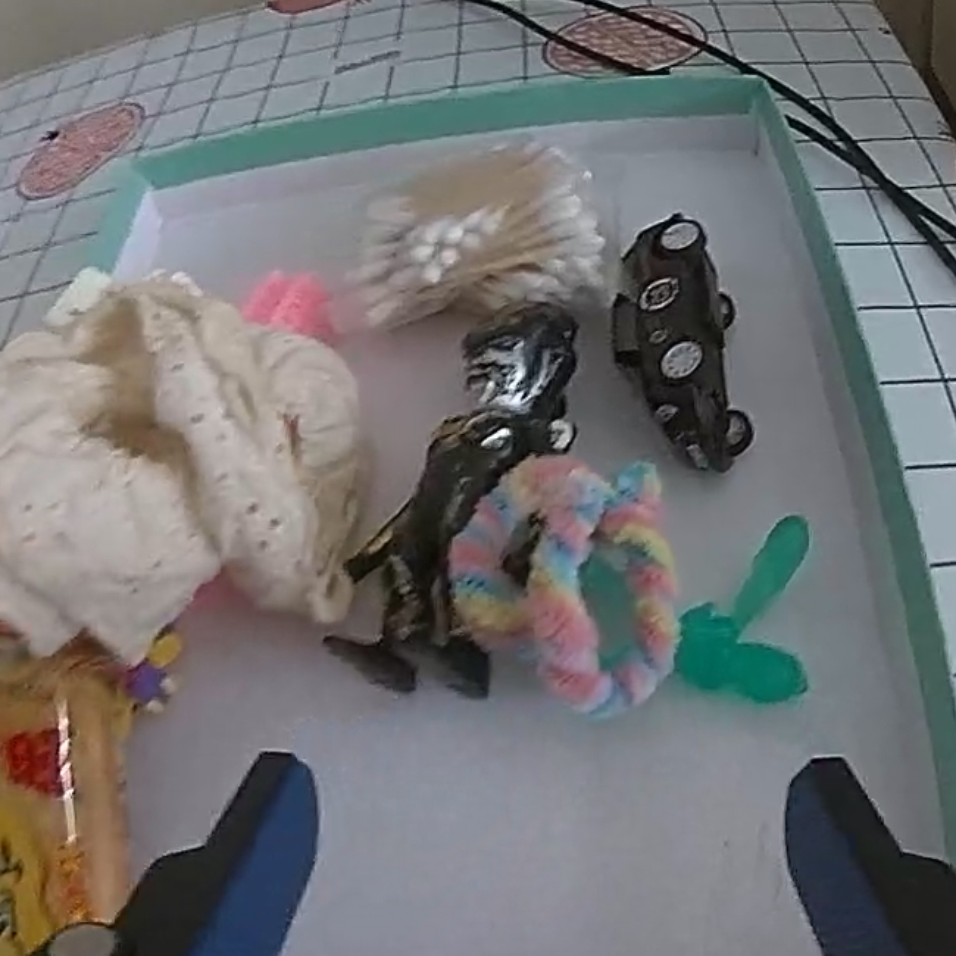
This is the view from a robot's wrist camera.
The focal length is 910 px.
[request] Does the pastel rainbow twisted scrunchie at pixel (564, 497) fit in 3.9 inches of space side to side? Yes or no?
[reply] Yes.
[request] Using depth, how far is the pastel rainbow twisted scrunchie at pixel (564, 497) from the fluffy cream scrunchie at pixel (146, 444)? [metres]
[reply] 0.085 metres.
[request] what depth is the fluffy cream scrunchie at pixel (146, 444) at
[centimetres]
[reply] 16.7 centimetres.
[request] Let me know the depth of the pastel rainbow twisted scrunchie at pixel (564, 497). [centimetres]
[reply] 18.4 centimetres.
